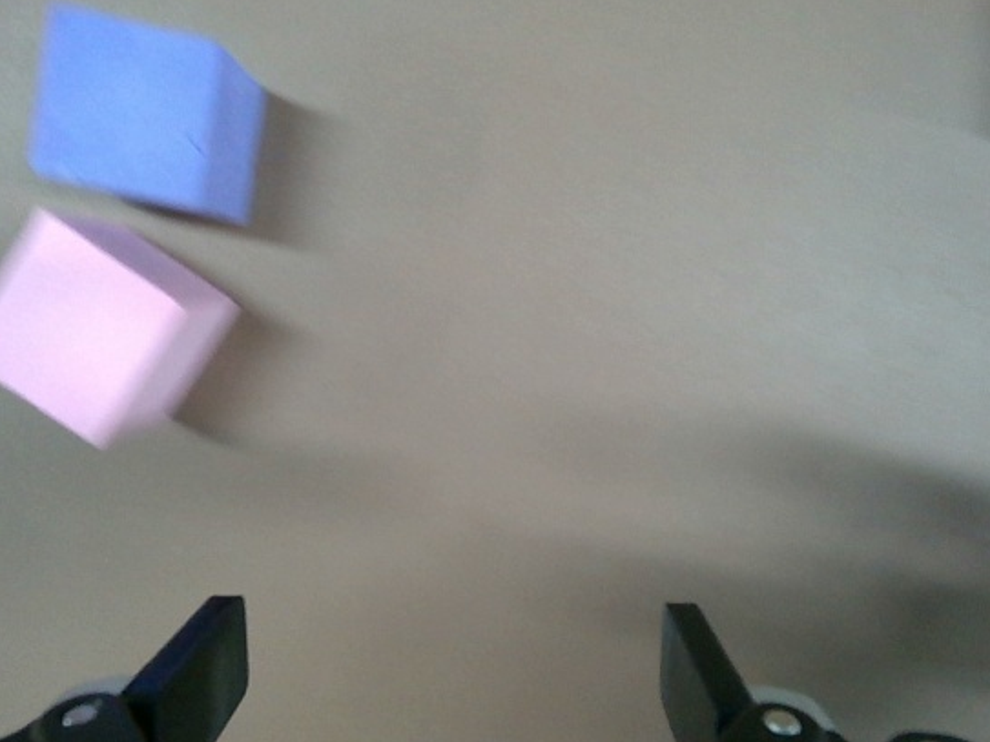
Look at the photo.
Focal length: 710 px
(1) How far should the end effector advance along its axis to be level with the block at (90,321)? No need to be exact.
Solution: Approx. 0.09 m.
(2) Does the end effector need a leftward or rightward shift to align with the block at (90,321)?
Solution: Left, judging by the image.
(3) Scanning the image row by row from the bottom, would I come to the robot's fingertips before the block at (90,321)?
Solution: Yes.
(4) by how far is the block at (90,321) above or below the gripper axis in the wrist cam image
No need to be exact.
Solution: Nudge it 0.07 m up.
